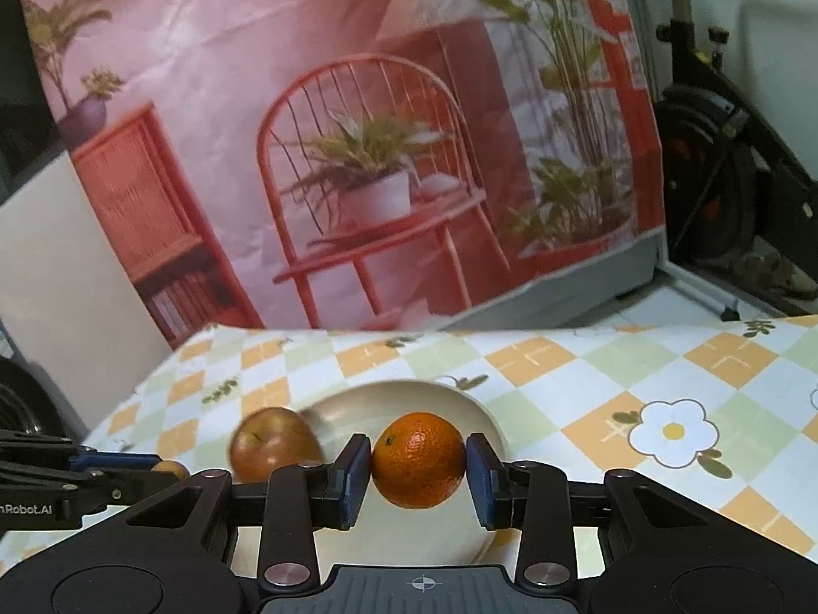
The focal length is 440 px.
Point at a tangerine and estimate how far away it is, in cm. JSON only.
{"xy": [416, 468], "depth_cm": 13.2}
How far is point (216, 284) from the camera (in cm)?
80.5
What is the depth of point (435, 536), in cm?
22.6
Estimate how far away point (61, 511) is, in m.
0.128
